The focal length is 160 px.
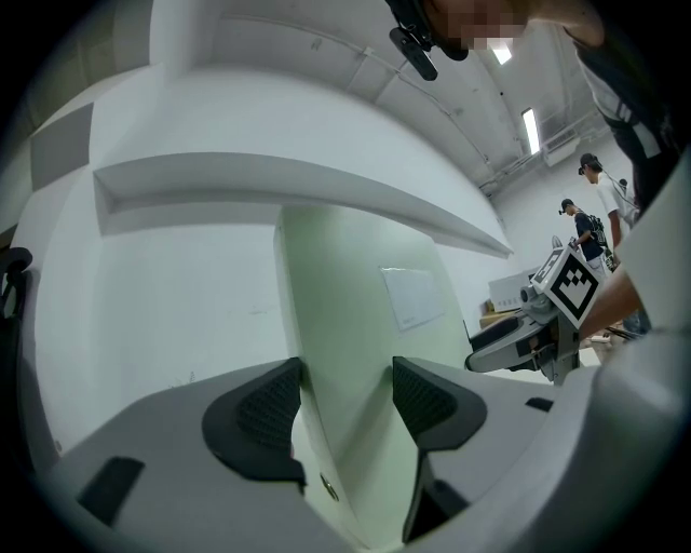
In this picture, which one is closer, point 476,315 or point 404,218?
point 404,218

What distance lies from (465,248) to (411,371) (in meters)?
1.636

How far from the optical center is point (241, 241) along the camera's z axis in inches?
17.77

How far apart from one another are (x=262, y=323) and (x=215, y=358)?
15.7 centimetres

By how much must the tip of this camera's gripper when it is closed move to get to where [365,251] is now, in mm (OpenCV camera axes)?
(9, -75, 25)

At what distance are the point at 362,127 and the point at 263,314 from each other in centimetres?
113.6

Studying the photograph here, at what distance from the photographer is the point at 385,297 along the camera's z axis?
12.9 centimetres

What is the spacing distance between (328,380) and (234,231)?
21.07 inches

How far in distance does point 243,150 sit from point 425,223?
1.087 m

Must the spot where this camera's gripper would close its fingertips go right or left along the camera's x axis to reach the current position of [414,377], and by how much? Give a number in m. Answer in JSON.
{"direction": "right", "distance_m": 0.031}

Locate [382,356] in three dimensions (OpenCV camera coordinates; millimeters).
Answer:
(28, 59, 112)

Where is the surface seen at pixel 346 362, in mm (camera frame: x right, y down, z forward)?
(0, 58, 104)

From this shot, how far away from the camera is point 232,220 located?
0.456 m

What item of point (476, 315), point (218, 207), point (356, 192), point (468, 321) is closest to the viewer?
point (218, 207)

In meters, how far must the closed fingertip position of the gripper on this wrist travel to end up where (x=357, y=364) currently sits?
0.009

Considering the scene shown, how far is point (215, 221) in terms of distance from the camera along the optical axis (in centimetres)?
42.6

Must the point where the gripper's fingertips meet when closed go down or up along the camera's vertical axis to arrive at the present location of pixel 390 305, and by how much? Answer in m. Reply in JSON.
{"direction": "up", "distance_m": 0.030}

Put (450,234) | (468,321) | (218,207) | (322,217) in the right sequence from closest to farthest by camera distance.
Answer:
(322,217)
(218,207)
(468,321)
(450,234)

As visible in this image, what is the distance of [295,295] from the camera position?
109 mm

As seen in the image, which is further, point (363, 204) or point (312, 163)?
point (363, 204)

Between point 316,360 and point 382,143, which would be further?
point 382,143

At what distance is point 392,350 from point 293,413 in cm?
8.5

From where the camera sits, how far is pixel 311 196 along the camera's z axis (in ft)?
2.049

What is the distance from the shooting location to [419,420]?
7.0 cm

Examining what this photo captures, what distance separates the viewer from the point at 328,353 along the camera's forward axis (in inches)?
4.06

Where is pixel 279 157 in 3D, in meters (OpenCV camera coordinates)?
(-0.207, -0.374, 0.419)

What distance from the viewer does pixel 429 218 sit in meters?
0.980
